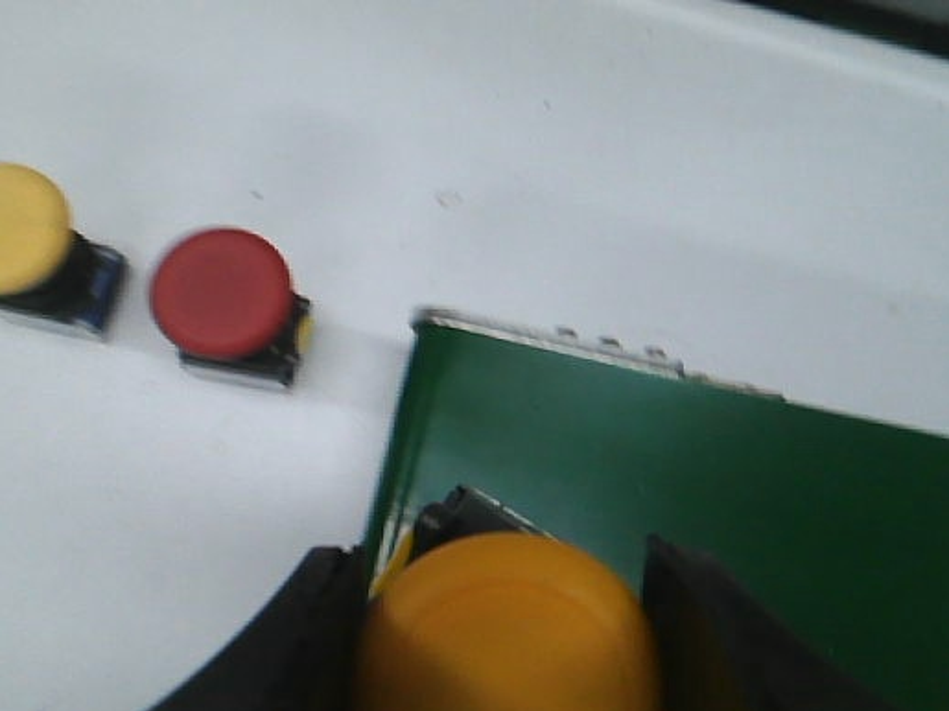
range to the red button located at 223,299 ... 25.1 centimetres
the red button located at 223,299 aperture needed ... 3.7 centimetres
